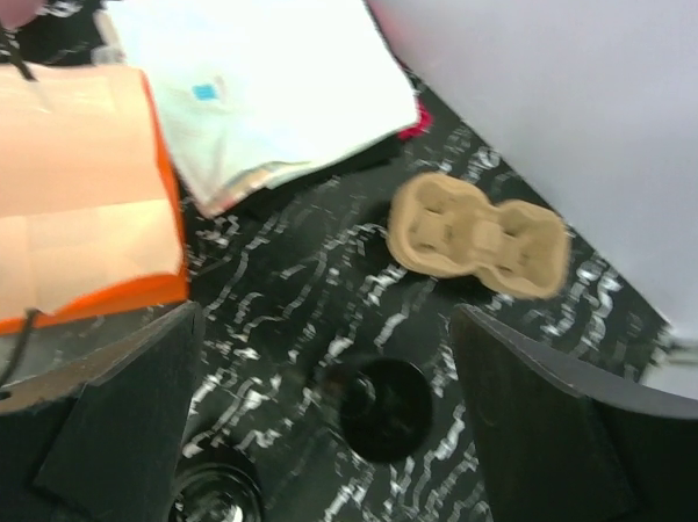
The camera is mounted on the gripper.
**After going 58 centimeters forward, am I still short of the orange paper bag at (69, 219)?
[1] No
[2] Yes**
1

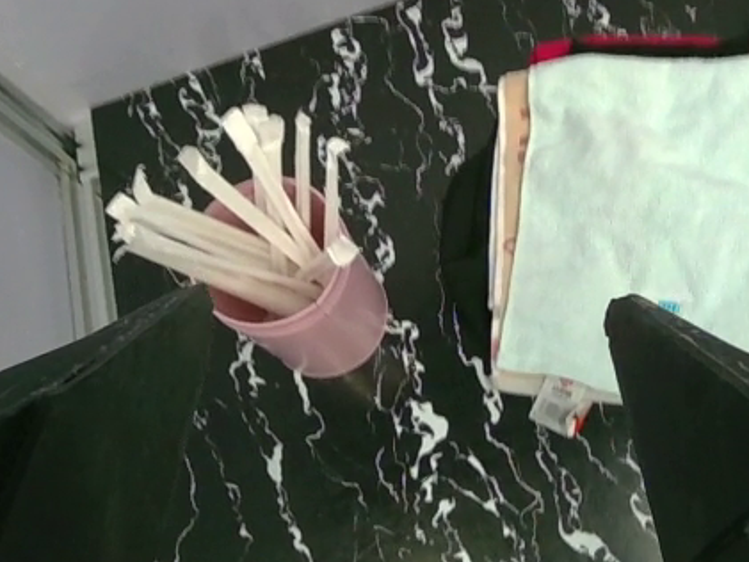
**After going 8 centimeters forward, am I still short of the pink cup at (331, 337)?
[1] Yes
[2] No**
1

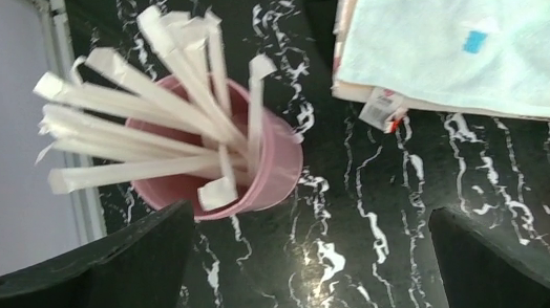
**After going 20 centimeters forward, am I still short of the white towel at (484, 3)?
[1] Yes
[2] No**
1

